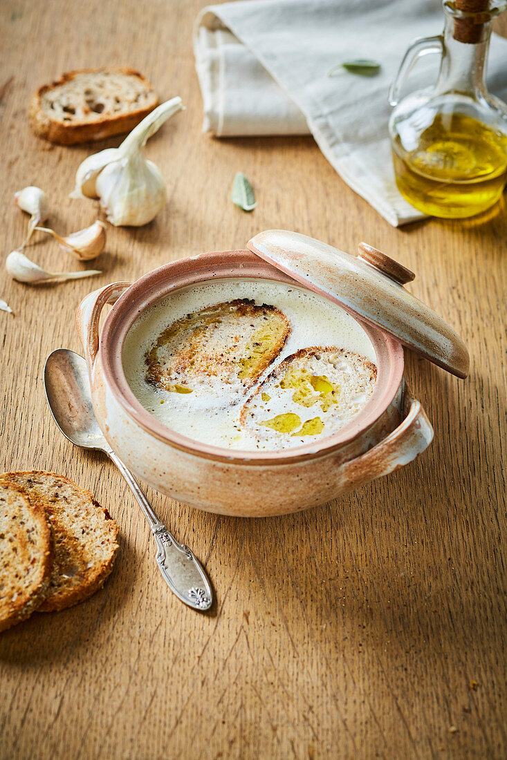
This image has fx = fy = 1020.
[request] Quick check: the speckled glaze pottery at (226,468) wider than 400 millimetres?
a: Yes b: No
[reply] b: No
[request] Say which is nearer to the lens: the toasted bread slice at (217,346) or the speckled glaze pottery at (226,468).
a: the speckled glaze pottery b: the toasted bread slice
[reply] a: the speckled glaze pottery
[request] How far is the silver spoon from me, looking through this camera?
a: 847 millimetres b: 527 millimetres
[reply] b: 527 millimetres
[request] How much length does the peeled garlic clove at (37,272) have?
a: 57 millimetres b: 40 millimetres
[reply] a: 57 millimetres
